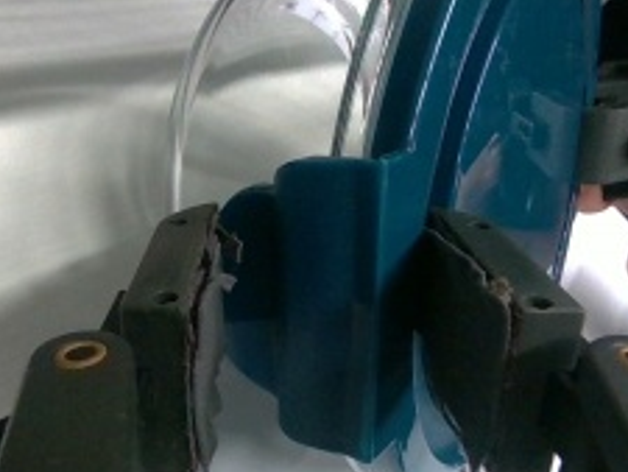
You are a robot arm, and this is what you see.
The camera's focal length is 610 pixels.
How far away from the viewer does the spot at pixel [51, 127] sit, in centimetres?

17.4 centimetres

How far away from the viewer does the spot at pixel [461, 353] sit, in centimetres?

8.9 centimetres

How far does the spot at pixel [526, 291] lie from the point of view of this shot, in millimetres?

79 millimetres

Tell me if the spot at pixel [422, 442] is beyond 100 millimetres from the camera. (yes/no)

Yes

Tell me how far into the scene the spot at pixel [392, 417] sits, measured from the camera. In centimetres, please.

11.1 centimetres

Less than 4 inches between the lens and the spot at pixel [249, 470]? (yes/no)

No

